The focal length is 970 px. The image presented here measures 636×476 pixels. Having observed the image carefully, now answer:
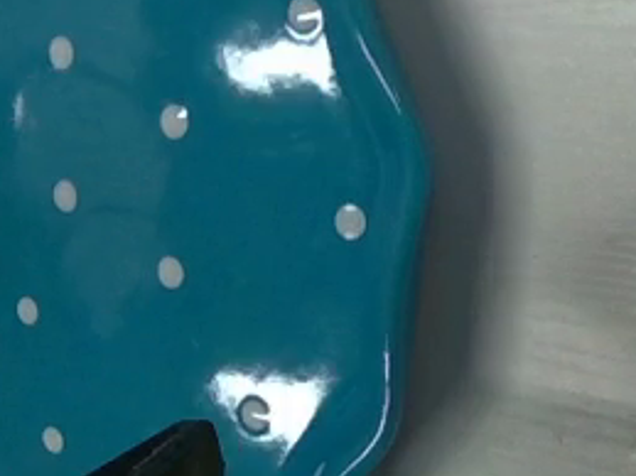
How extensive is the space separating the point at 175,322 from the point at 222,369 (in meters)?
0.016

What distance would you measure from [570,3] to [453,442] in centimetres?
9.2

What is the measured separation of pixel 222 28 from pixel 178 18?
0.012m

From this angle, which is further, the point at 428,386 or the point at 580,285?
the point at 428,386

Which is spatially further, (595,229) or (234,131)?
(234,131)

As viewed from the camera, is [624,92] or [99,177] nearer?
[624,92]

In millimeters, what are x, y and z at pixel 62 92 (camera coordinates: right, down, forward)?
(-59, -34, 238)

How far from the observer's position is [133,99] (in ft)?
0.739

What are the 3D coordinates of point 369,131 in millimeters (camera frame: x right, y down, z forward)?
(10, -20, 188)

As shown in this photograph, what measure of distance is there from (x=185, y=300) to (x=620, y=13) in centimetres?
11.4

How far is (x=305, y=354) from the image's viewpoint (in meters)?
0.207

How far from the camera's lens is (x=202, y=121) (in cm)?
21.4

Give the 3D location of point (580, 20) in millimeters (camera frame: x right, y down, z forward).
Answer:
(47, -39, 171)

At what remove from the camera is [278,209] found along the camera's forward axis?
0.206m

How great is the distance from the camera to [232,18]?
0.206 metres

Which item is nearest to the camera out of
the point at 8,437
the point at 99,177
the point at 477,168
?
the point at 477,168

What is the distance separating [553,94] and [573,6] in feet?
0.052

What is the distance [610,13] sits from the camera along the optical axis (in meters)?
0.167

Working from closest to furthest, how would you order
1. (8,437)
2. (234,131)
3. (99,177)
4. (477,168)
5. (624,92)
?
(624,92)
(477,168)
(234,131)
(99,177)
(8,437)

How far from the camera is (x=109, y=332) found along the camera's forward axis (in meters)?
0.240

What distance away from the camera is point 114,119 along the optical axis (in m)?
0.229

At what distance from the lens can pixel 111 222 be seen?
23.4 centimetres

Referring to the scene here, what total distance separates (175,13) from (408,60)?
0.053m
